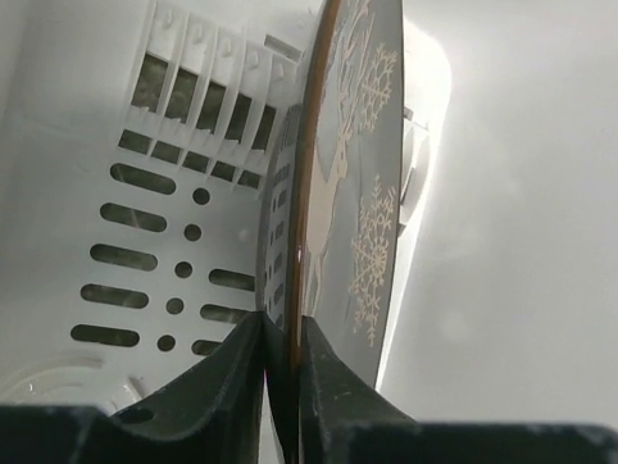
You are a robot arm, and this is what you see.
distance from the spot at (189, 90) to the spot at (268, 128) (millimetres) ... 43
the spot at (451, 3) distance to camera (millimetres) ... 291
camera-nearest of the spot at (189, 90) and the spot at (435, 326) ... spot at (189, 90)
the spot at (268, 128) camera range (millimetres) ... 255
